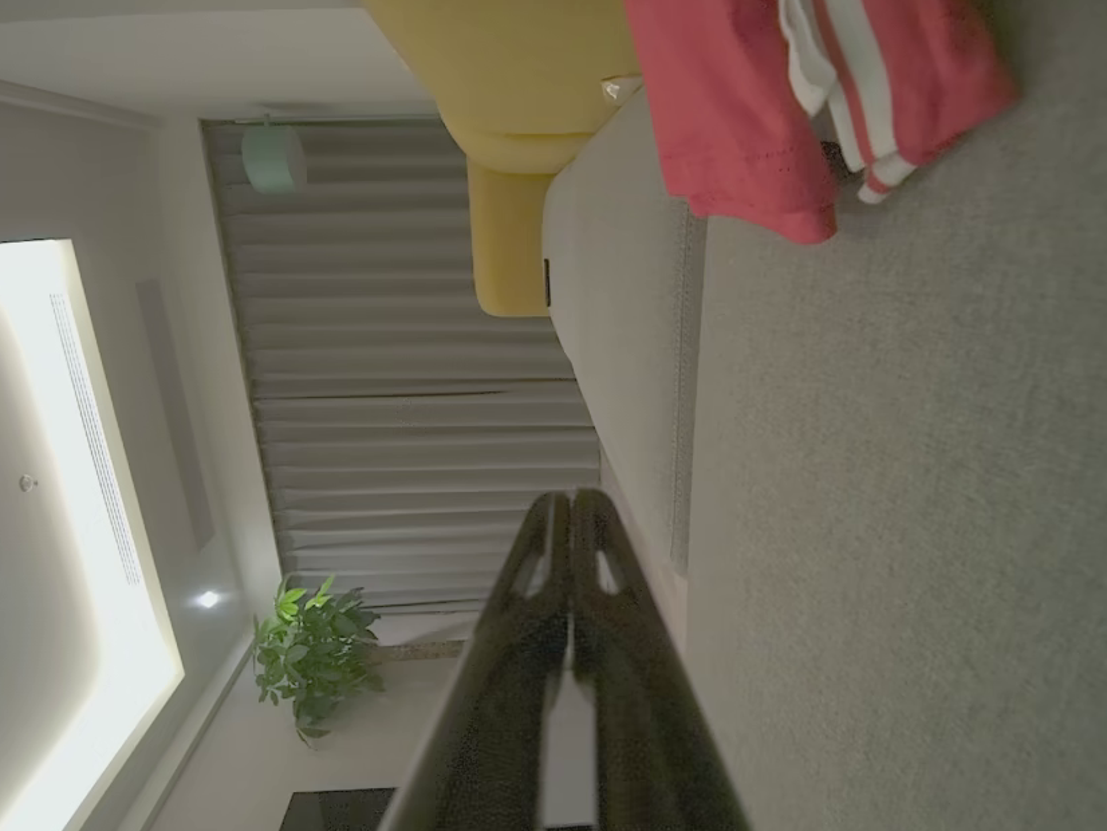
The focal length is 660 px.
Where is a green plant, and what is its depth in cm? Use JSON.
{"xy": [310, 648], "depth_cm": 344.3}
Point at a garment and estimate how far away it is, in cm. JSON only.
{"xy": [725, 73], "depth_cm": 19.4}
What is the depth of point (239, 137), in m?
3.46
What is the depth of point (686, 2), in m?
0.20
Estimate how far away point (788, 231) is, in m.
0.21
